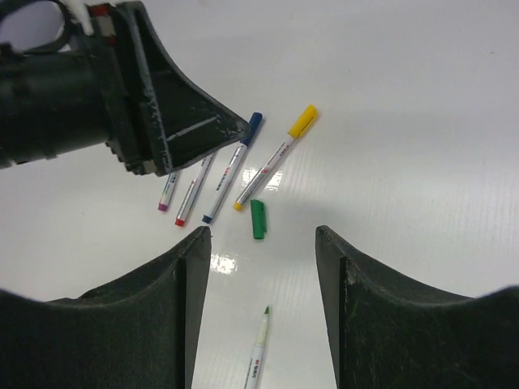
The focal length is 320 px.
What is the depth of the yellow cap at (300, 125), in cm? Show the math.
Actual size ≈ 4.1 cm
Opposite edges: (292, 137), (315, 108)
Apparent size = √((315 - 292)² + (137 - 108)²) = 37 px
Depth = focal length × actual size / apparent size = 320 × 4.1 / 37 = 35.5 cm
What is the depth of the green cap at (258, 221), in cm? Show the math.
Actual size ≈ 4.1 cm
Opposite edges: (257, 200), (260, 238)
Apparent size = √((260 - 257)² + (238 - 200)²) = 38 px
Depth = focal length × actual size / apparent size = 320 × 4.1 / 38 = 34.5 cm
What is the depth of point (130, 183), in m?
0.430
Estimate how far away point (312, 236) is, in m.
0.309
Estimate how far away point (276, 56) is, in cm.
40.2
